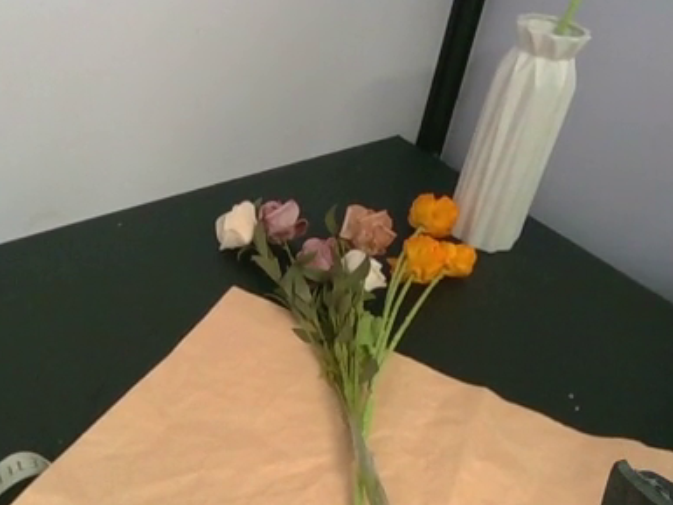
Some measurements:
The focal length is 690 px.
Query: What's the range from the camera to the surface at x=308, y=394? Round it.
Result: Maybe 56cm.
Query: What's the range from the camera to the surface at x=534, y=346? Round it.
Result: Maybe 66cm.
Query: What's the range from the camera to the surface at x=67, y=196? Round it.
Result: Maybe 67cm.
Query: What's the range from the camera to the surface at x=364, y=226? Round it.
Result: Maybe 65cm.
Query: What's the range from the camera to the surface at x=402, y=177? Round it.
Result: Maybe 88cm.
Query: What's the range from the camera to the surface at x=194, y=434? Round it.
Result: Maybe 50cm.
